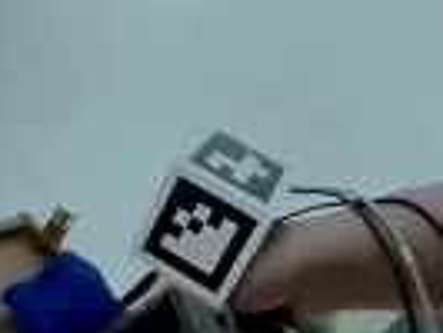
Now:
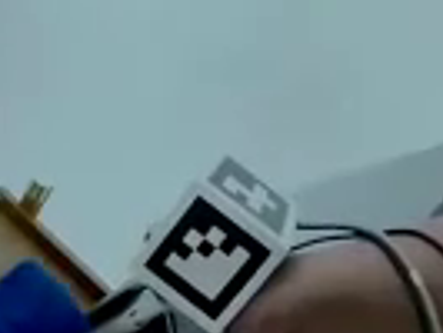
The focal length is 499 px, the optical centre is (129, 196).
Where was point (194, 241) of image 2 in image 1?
moved
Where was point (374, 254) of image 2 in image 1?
moved
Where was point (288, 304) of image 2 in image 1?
moved
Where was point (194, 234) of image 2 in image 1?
moved
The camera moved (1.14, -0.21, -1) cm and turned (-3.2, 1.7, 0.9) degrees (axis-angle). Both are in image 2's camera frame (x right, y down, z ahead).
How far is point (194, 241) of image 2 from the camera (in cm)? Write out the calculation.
Same point in image 1: it moved, so can't triangulate
Depth by eye ≈ 26.8 cm
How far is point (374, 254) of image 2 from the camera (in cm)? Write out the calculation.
Same point in image 1: it moved, so can't triangulate
Depth by eye ≈ 25.5 cm
